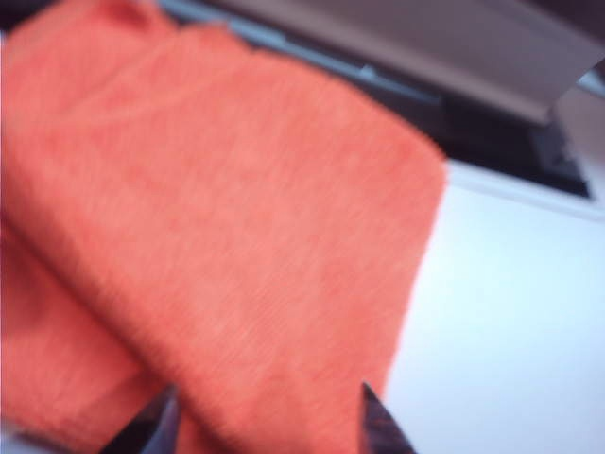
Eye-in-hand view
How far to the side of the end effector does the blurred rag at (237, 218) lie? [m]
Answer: left by 0.018 m
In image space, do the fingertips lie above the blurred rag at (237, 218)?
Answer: no
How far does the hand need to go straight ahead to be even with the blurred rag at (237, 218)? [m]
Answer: about 0.071 m
